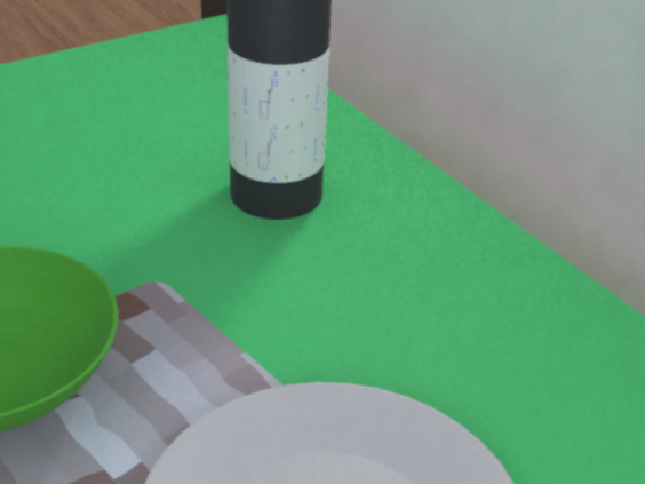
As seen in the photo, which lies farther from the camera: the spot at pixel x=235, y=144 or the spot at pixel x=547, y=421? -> spot at pixel x=235, y=144
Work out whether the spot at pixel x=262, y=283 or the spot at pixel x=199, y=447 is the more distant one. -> spot at pixel x=262, y=283
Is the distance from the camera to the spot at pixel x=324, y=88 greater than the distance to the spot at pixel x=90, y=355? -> Yes.
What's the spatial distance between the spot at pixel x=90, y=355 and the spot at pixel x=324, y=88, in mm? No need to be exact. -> 313
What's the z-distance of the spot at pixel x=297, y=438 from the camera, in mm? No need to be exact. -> 717
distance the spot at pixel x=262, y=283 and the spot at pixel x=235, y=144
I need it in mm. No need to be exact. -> 136
